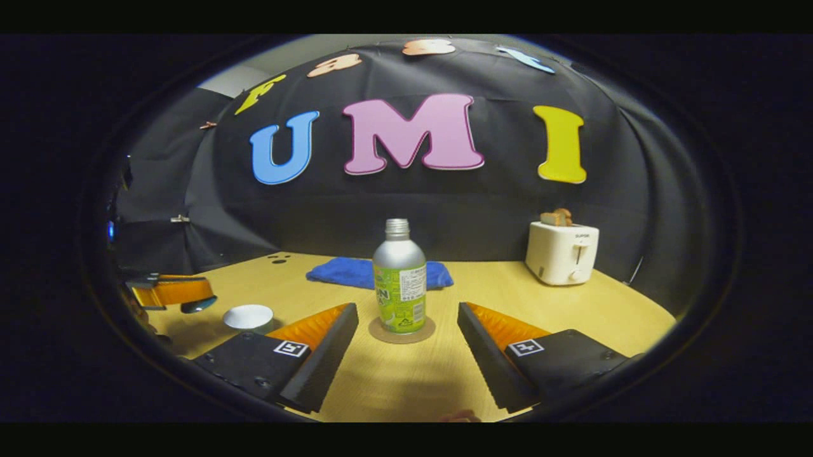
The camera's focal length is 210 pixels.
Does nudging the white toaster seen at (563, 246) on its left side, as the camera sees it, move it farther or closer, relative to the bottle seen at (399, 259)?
farther
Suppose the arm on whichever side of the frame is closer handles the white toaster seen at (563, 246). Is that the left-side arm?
no
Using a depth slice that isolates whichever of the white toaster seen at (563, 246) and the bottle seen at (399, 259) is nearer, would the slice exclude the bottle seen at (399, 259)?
no
